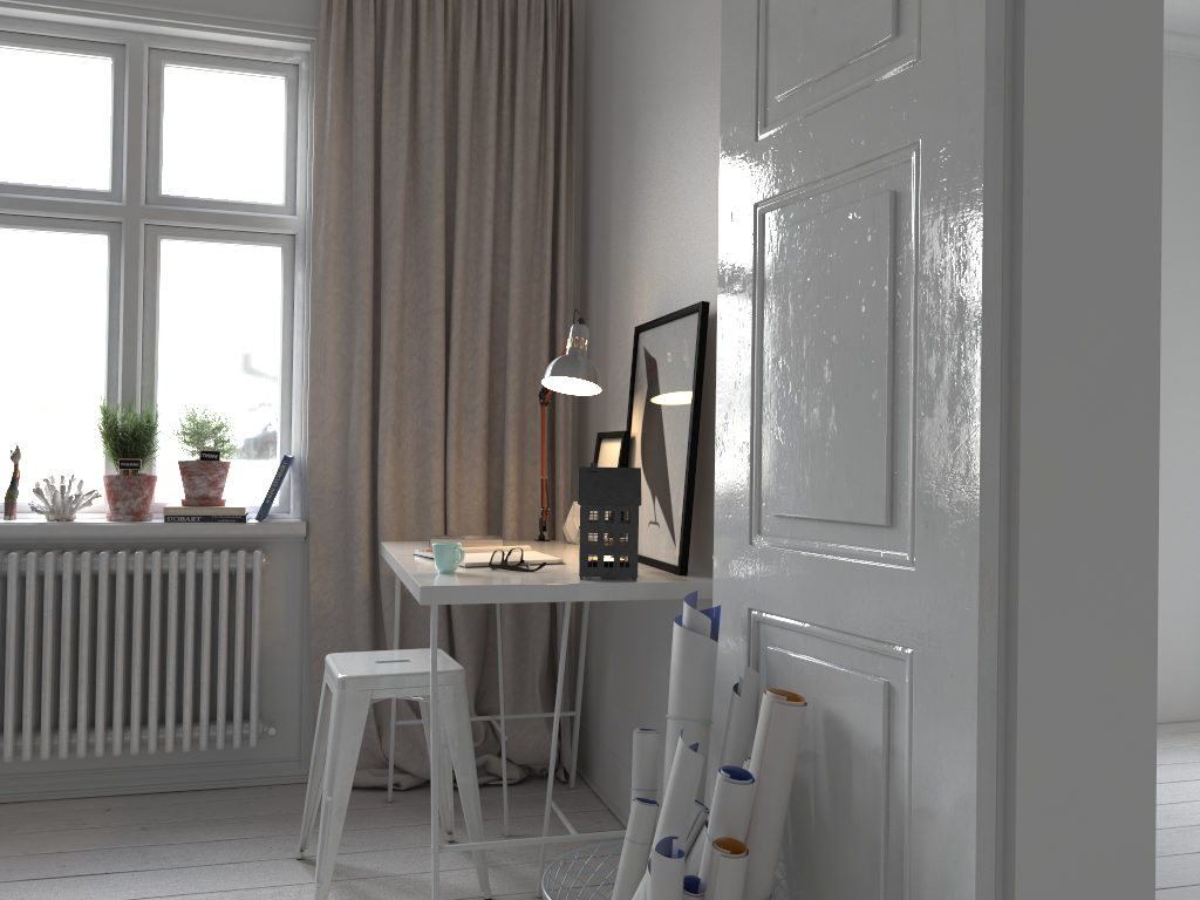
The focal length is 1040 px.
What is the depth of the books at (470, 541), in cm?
300.5
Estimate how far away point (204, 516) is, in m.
3.22
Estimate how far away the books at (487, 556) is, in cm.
260.2
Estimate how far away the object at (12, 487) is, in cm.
307.6
